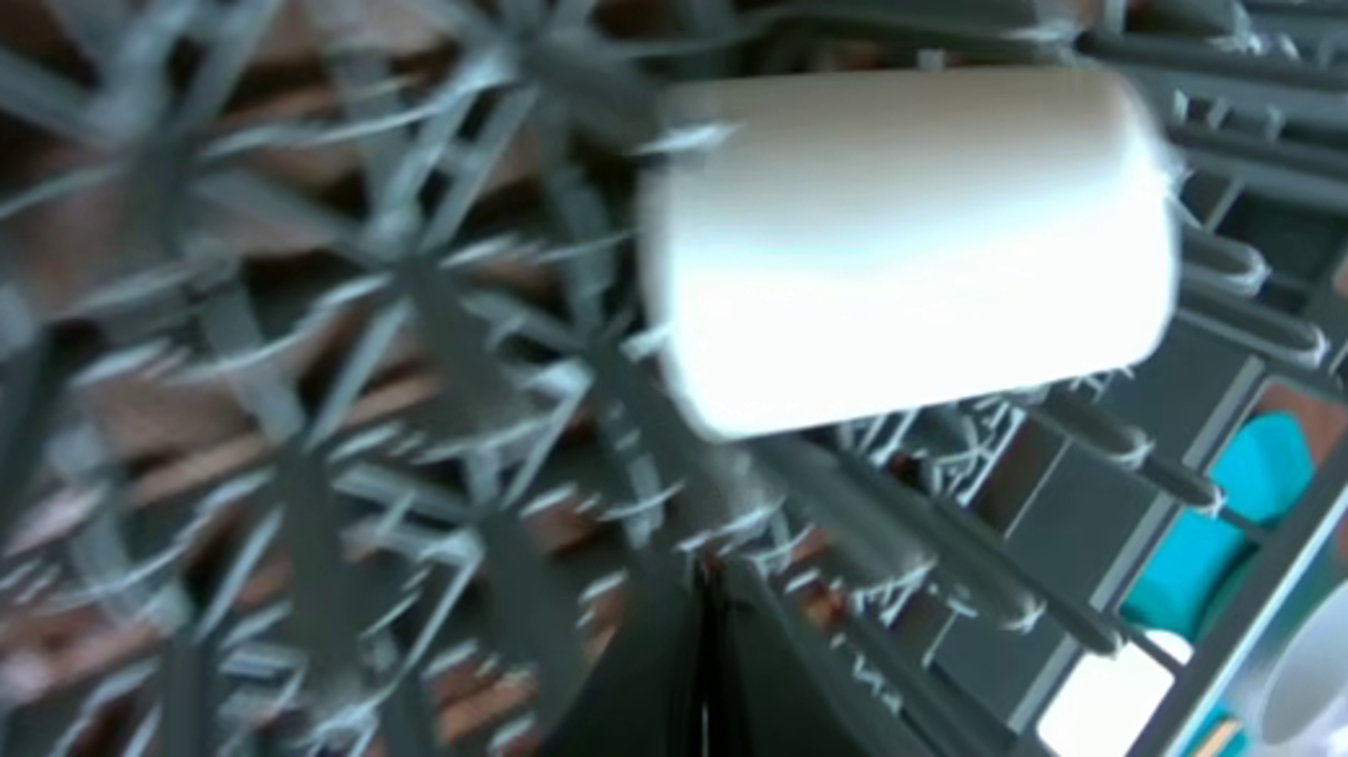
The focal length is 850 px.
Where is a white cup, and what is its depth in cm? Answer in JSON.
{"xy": [908, 250], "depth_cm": 14.1}
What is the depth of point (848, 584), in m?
0.294
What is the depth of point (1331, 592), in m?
0.436
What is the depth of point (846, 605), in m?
0.299
